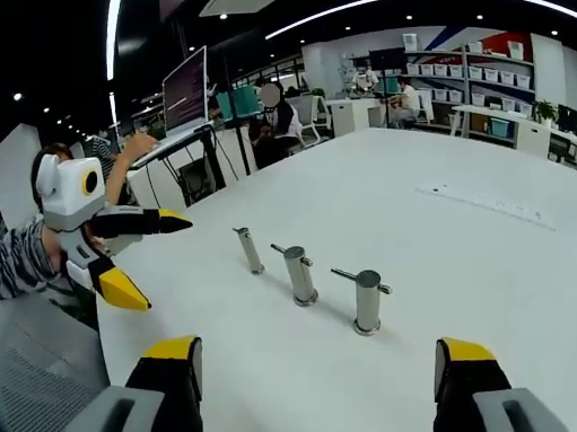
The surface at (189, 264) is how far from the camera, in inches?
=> 13.6 in.
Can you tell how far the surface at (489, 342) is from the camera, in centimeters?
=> 13.4 cm.
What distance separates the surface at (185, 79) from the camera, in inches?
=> 24.5 in.
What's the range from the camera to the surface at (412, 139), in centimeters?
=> 75.8 cm.
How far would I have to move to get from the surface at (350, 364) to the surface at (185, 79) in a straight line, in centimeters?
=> 81.9 cm.
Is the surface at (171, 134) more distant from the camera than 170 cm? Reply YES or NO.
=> NO.
